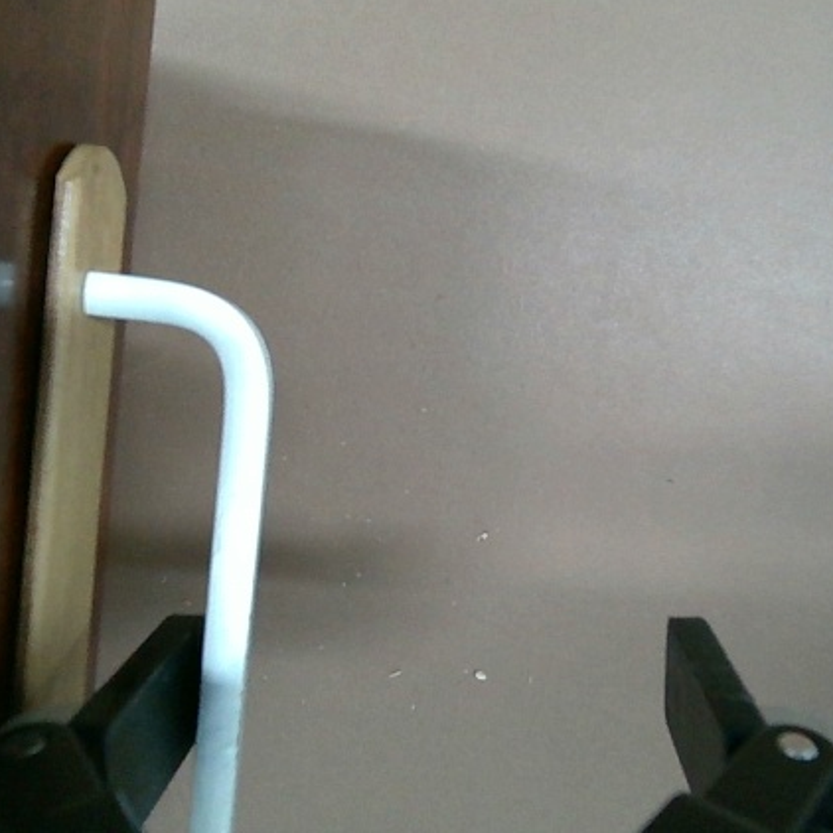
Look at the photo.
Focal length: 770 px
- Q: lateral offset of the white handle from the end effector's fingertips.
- left: 52 mm
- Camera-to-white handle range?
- approx. 127 mm
